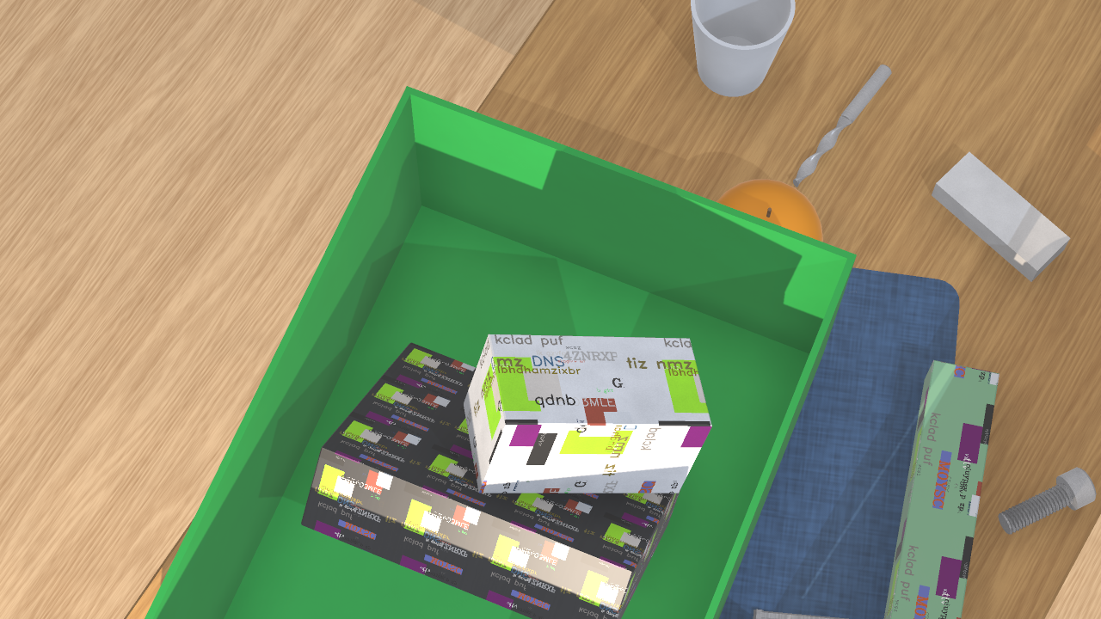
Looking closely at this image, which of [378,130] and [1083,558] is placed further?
[378,130]

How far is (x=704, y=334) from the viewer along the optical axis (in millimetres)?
1549

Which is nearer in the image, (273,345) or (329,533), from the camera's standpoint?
(329,533)

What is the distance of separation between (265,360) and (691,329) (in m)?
0.970

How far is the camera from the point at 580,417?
1.323m

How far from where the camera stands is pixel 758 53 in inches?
60.84

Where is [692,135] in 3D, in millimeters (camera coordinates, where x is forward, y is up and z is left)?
(1609, 123, -101)

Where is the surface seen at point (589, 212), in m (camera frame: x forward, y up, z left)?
(1.481, 0.063, -0.025)

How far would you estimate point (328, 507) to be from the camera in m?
1.372

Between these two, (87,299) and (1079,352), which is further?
(87,299)

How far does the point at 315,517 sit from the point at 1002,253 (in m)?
0.521

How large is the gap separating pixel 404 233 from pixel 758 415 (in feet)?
0.892

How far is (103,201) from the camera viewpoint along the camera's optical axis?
8.204 ft

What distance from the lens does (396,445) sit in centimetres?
138.1

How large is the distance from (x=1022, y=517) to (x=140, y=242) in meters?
1.268

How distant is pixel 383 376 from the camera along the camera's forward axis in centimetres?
145.0

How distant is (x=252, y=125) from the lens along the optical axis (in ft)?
8.325
